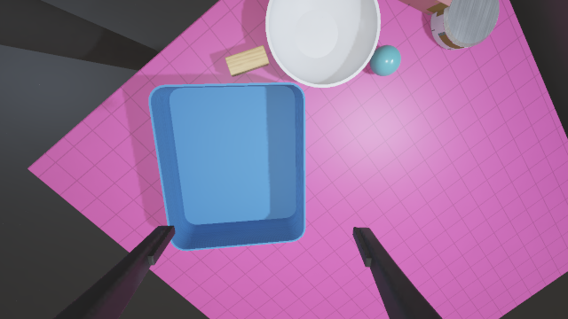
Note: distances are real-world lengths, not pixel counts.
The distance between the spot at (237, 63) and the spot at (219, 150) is 13 cm.
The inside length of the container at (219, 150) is 22 cm.
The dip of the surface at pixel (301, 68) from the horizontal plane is 38°.
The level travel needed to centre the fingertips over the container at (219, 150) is 5 cm.
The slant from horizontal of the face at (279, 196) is 0°.
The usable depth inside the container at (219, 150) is 7 cm.
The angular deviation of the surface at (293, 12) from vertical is 60°.
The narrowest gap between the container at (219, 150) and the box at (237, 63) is 1 cm.
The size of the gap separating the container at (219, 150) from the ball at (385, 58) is 11 cm.
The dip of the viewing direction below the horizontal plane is 74°.
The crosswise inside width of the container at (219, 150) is 18 cm.
